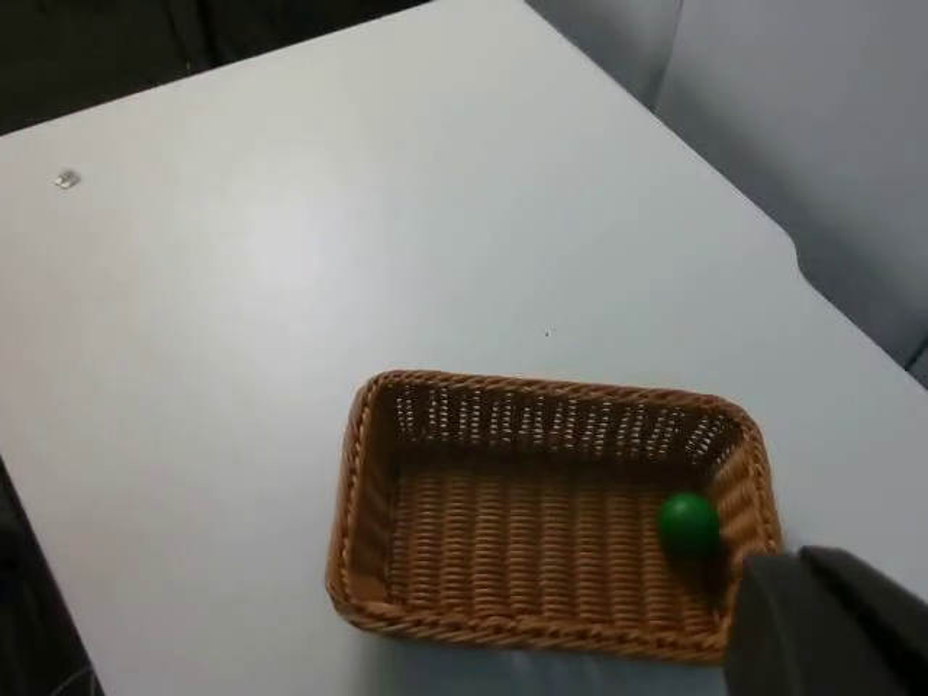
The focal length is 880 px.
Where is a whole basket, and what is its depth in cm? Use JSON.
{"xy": [508, 622], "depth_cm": 55.0}
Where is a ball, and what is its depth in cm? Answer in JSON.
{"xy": [689, 524], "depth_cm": 62.2}
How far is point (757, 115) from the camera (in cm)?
88.6
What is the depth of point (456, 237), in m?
0.813
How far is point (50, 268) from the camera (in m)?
0.759
